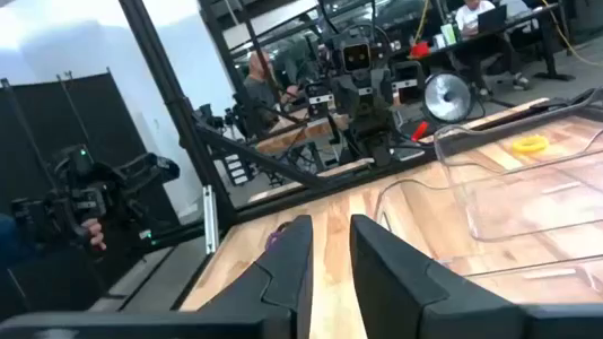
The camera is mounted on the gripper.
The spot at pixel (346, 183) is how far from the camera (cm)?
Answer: 77.2 cm
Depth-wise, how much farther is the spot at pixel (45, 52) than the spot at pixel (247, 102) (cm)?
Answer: 140.9 cm
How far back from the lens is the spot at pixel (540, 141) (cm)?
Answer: 62.4 cm
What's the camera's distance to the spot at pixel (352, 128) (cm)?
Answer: 72.0 cm
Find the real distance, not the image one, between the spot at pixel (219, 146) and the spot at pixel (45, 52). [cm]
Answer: 373.3 cm
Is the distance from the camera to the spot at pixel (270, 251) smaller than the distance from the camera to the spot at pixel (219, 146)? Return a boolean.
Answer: True
